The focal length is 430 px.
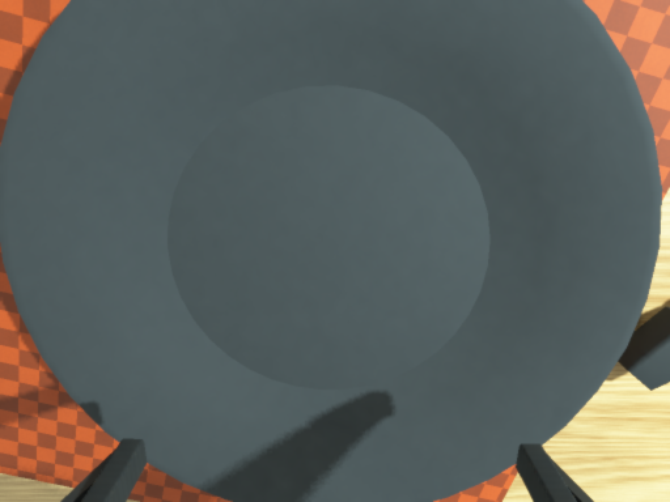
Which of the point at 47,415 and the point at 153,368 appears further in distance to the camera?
the point at 47,415

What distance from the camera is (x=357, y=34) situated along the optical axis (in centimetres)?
12.3

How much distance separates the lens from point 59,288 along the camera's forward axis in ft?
0.463

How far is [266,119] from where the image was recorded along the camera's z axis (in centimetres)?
13.7

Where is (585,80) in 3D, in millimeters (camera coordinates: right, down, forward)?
(66, -45, 115)

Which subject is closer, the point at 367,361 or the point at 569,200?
the point at 569,200

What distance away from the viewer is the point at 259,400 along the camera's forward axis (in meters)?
0.170

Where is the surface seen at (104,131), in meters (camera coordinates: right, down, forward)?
(-0.068, -0.035, 0.129)

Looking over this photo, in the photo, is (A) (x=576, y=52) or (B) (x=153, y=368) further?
(B) (x=153, y=368)

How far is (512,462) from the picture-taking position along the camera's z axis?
0.510ft

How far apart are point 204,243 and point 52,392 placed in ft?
0.321

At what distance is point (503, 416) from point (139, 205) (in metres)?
0.146

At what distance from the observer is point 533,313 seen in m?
0.150

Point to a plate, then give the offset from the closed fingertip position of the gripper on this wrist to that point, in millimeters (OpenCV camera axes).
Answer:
[330,233], offset (-1, -62, 29)

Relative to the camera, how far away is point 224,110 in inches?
5.33

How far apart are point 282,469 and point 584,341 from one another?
0.119 m

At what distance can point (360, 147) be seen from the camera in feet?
0.457

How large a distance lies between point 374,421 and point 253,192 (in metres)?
0.099
